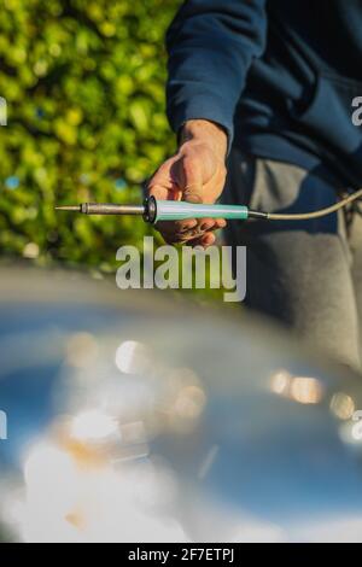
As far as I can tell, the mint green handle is 2.05 metres from the camera.
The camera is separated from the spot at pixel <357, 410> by 2.01 metres.
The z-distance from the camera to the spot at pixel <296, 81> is 2.50 metres.
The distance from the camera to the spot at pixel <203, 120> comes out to 2.31 metres.
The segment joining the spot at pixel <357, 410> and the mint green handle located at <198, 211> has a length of 0.34 metres.
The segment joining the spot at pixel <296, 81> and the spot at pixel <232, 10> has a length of 0.16 metres.
